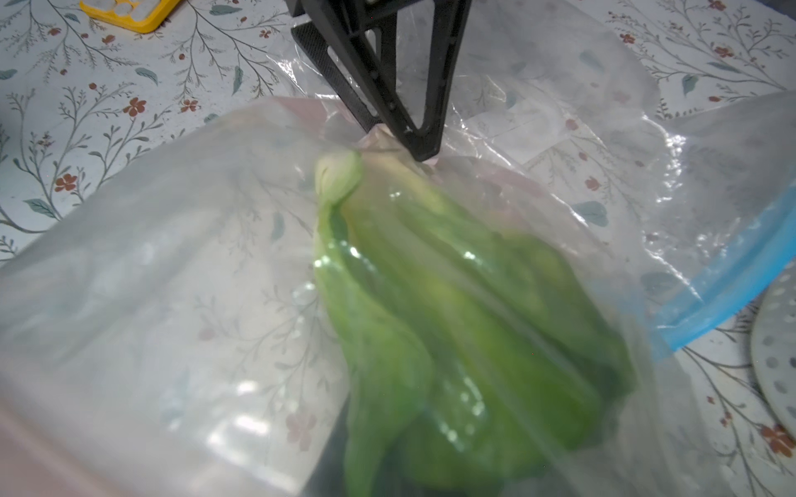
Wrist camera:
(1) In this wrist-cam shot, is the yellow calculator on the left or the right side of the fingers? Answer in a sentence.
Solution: Aligning the TCP with the yellow calculator requires a shift to the left.
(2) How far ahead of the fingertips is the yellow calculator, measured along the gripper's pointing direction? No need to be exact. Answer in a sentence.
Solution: The axial distance from the jaws to the yellow calculator is 27 cm.
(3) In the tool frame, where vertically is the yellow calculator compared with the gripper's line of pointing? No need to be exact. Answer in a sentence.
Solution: In the gripper frame, the yellow calculator's up/down displacement from the approach line is 15 cm up.
